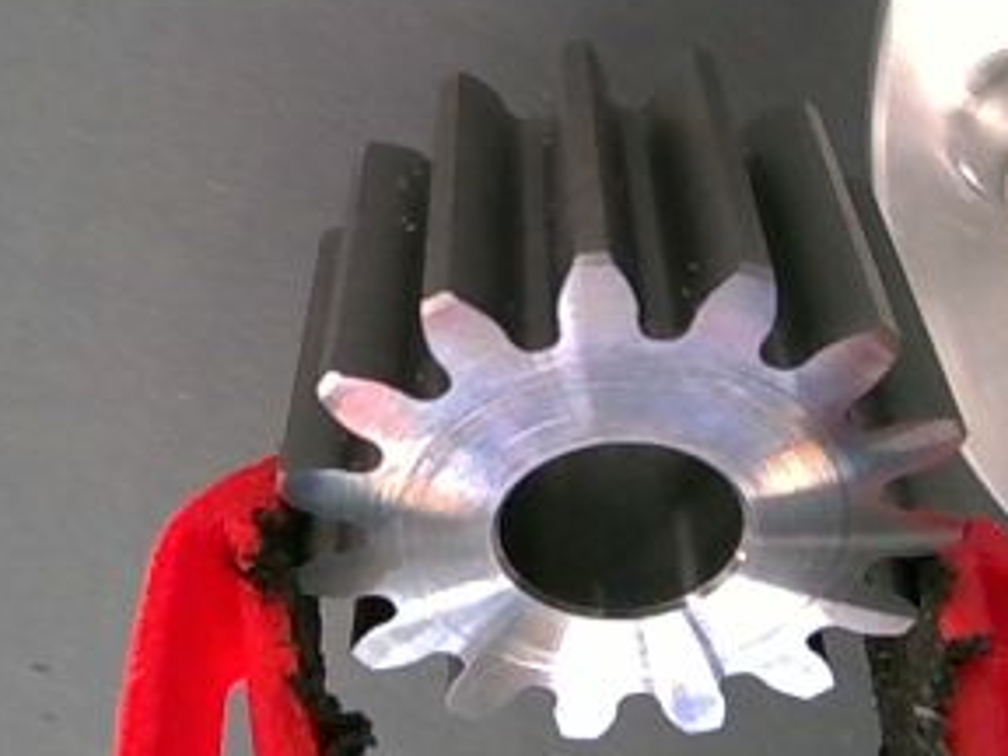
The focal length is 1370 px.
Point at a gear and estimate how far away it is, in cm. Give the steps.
Location: (596, 456)
Edge pixels: (589, 735), (663, 88)
Apparent size = √((663 - 589)² + (735 - 88)²) = 651 px
Real size ≈ 4.5 cm
Distance from the camera = focal length · real size / apparent size = 1370 · 4.5 / 651 = 9.5 cm
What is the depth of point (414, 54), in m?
0.15
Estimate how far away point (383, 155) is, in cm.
10.0
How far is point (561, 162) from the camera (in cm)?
8.8
